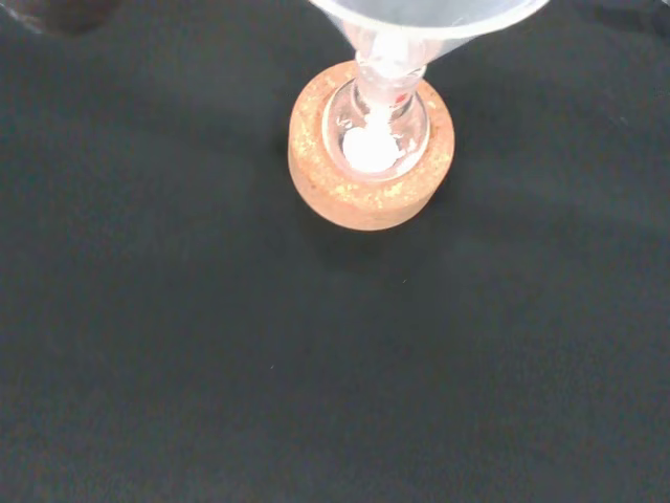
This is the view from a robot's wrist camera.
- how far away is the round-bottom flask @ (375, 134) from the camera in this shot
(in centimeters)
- 28.6 centimeters.
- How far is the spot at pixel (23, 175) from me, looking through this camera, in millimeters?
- 307 millimeters.
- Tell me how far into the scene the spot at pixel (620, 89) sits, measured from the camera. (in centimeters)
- 35.7 centimeters.
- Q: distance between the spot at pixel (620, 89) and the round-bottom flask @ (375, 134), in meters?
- 0.161 meters.
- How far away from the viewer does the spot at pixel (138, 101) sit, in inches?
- 12.8 inches.
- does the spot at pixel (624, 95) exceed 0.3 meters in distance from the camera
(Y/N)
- Y.
